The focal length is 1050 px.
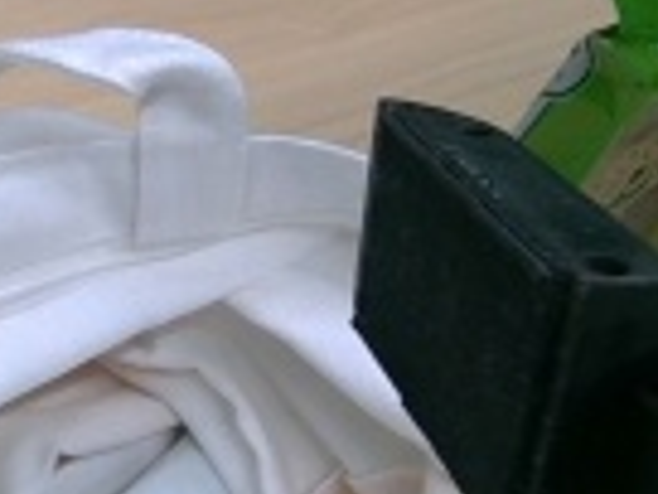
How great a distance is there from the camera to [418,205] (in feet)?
0.34

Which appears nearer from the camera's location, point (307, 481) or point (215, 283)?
point (215, 283)

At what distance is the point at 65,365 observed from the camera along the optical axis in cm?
23.1

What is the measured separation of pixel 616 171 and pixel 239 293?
95 mm

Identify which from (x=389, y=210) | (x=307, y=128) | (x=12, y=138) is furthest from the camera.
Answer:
(x=307, y=128)

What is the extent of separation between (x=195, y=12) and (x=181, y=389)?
229 mm

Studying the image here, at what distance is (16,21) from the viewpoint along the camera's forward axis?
40.2 centimetres

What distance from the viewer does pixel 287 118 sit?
0.42 meters

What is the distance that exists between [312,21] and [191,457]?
0.845ft

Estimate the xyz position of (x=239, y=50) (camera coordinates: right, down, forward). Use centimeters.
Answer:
(-3.7, -8.2, 44.0)

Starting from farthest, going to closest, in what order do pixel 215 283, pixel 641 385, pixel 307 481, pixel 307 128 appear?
pixel 307 128
pixel 307 481
pixel 215 283
pixel 641 385

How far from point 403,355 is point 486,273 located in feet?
0.07

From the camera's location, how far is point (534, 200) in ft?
0.31

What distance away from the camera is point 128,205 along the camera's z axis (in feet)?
0.76

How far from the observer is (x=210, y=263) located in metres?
0.25

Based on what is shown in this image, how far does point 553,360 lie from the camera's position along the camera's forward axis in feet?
0.28

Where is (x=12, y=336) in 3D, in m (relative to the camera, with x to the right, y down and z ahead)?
(-0.069, 0.020, 0.223)

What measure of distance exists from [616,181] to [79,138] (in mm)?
133

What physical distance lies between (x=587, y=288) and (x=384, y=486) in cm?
18.8

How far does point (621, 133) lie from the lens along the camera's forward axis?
0.25 m

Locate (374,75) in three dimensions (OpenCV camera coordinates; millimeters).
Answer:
(18, -73, 459)

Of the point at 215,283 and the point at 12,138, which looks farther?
the point at 215,283

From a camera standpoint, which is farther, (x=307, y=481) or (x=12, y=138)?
(x=307, y=481)
